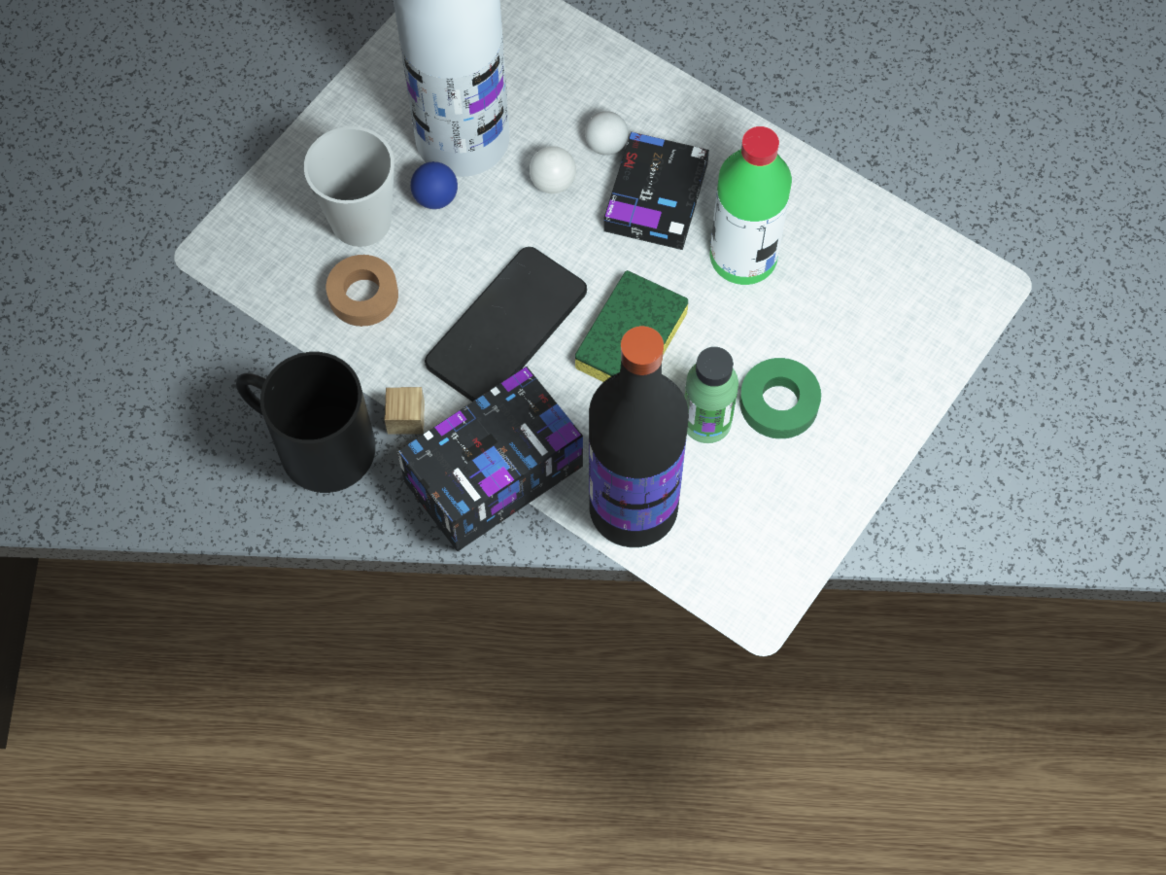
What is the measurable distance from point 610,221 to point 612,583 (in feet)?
2.281

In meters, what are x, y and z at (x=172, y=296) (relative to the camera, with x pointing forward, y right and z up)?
(1.662, -0.367, 0.126)

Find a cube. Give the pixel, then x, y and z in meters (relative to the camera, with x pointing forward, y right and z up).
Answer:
[404, 410], at (1.580, -0.152, 0.023)

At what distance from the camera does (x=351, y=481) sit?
1579mm

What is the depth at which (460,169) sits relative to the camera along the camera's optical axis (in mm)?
1700

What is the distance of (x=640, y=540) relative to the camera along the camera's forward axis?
1546 millimetres

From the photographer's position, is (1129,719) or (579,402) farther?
(1129,719)

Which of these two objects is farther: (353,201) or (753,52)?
(753,52)

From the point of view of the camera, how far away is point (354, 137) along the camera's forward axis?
163.0 cm

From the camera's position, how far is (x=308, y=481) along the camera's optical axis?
156.5 centimetres

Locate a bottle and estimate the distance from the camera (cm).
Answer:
(750,209), 154.6 cm

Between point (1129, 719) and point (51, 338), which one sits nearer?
point (51, 338)

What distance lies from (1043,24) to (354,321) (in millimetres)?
718

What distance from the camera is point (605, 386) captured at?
4.559 feet

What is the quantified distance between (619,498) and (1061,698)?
93.8 cm

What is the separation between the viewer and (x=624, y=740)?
217.4cm

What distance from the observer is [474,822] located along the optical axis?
2136 mm

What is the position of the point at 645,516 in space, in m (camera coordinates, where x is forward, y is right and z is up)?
(1.499, 0.051, -0.064)

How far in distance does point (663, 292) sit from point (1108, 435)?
0.403 meters
